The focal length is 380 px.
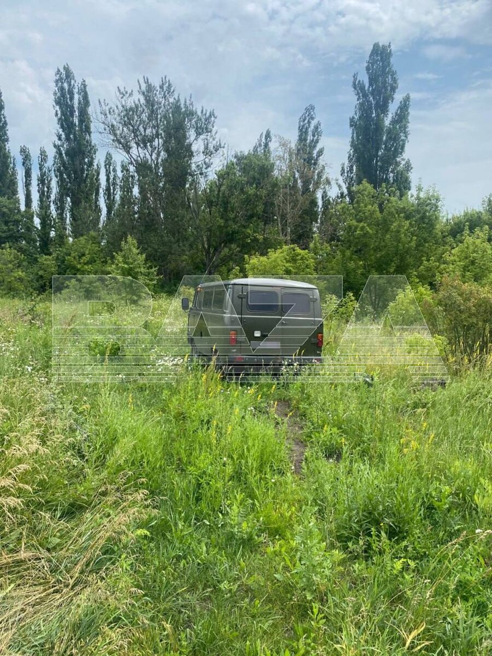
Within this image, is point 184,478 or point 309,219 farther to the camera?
point 309,219

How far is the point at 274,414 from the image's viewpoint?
368 cm

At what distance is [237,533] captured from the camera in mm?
2264

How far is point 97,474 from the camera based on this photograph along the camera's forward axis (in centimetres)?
262

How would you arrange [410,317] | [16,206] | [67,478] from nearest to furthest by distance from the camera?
1. [67,478]
2. [410,317]
3. [16,206]

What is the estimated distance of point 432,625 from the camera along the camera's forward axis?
5.69ft

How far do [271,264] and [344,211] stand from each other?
5.35 metres

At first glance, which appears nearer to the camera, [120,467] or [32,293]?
[120,467]

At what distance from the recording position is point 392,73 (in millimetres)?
22156

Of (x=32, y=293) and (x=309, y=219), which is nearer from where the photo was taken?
(x=32, y=293)

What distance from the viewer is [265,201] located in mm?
23406

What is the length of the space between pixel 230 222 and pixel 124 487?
21.5 m

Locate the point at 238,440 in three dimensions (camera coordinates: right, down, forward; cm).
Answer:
(-6, 90, 306)

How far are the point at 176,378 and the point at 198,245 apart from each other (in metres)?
19.1

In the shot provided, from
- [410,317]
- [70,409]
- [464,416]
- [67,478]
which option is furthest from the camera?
[410,317]

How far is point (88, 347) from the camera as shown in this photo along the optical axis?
17.2 feet

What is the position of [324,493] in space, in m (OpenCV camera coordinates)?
(0.53, 1.12, 2.60)

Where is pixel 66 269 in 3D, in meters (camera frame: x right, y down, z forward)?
(-10.10, -3.28, 21.69)

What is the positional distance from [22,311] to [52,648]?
7928 millimetres

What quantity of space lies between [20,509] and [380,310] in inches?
291

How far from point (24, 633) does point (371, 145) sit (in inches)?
1016

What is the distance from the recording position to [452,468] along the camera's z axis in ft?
8.75

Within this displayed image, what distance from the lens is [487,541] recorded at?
2.19m
